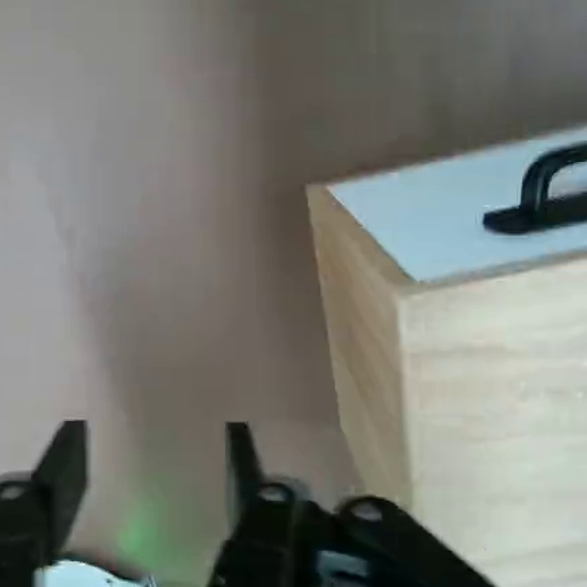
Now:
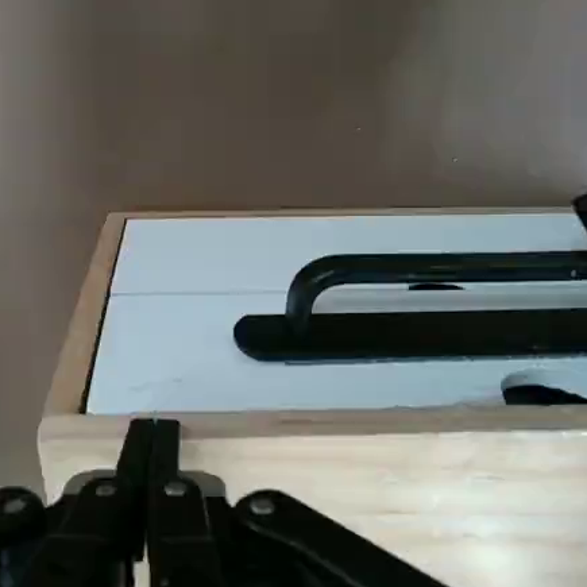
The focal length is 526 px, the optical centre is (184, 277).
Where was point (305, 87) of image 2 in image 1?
[457, 49]
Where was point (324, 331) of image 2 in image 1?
[556, 209]
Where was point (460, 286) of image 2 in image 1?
out of view
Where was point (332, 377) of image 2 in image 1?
[581, 232]
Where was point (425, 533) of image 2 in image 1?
out of view
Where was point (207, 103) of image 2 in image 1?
[378, 80]
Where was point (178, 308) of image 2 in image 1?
[427, 222]
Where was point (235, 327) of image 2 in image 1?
[483, 222]
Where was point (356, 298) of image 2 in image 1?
[570, 185]
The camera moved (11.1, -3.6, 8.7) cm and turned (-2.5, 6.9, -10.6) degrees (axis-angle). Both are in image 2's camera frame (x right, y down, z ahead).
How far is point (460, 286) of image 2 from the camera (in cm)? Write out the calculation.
In image 1: out of view, so can't triangulate
Depth by eye: about 22.1 cm
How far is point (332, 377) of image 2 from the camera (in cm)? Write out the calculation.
In image 1: (581, 232)
Lens distortion: small
Without the rotation = (581, 232) rotated by (2.5, -6.9, 10.6) degrees = (494, 276)
Disparity in x = 494 - 332 = 162 px
Pixels from centre = 494 - 184 = 310 px
Depth = (focal length * move right - pixels from centre * move ahead) / disparity = (526 * 11.1 - 310 * 8.7) / 162 = (5838.6 - 2697) / 162 = 3141.6 / 162 = 19.4 cm
